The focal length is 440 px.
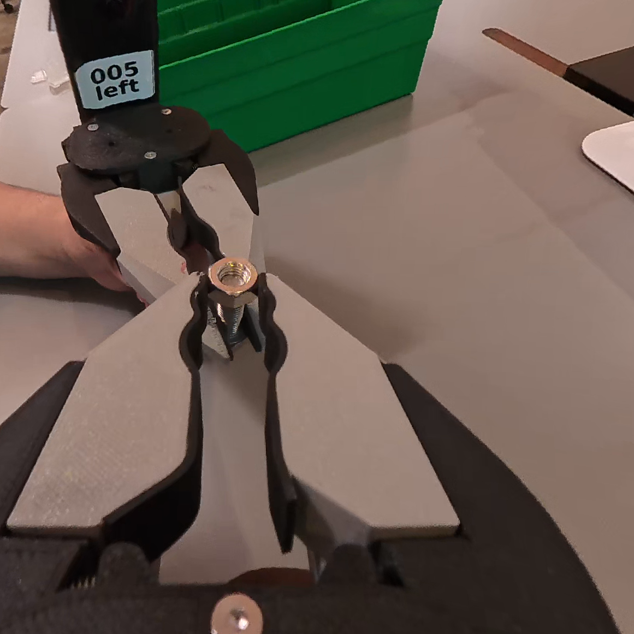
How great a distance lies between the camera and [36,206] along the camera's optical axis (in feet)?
0.964

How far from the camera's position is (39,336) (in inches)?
11.45

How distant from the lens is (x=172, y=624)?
0.047 metres

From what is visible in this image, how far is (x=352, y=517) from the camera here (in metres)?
0.067

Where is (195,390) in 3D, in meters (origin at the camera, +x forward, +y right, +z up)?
(0.086, -0.025, -0.015)

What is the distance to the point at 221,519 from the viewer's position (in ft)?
0.724

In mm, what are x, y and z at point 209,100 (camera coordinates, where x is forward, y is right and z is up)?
(359, -93, 181)

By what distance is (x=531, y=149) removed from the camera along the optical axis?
410 millimetres

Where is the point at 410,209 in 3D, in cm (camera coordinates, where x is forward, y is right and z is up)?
(36.7, 6.7, 8.4)

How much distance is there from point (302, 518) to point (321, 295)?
0.246 meters

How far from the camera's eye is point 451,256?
0.335 metres

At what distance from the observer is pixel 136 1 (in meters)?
0.178

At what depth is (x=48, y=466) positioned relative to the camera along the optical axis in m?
0.064
